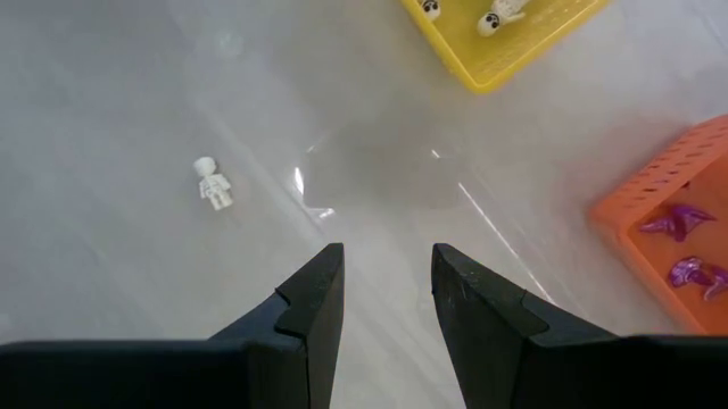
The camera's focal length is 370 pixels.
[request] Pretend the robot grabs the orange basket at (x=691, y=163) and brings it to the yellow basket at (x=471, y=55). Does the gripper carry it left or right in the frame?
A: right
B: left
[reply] B
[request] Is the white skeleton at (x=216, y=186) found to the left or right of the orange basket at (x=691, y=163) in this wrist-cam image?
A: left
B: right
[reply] A
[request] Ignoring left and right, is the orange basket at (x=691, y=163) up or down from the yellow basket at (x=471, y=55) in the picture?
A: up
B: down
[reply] B
